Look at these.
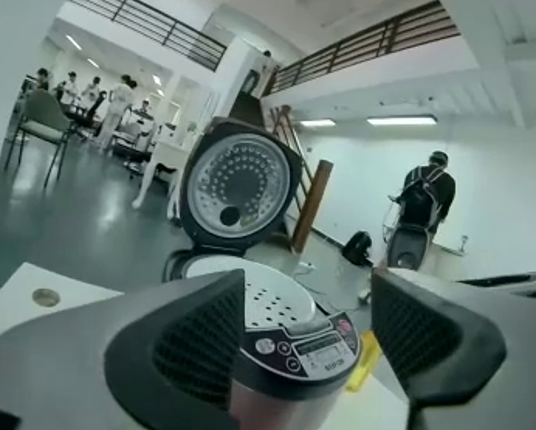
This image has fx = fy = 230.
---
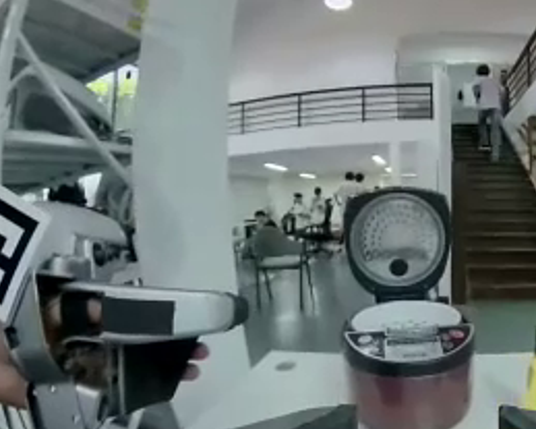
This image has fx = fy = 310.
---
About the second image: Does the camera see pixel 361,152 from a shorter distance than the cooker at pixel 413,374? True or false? False.
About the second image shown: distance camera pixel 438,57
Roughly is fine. Looks like 5.3 metres.
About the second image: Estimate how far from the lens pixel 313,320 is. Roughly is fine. 2.8 metres from the camera.
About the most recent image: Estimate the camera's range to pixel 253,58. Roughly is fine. Its depth is about 6.8 metres.
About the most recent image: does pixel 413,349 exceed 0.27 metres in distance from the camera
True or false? True.
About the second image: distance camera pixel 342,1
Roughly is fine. I'd estimate 5.5 metres.
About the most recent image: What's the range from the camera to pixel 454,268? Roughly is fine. Its depth is about 2.3 metres.
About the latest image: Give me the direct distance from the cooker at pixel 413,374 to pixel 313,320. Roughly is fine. roughly 2.5 metres
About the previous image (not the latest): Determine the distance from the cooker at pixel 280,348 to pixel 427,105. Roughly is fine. approx 3.6 metres
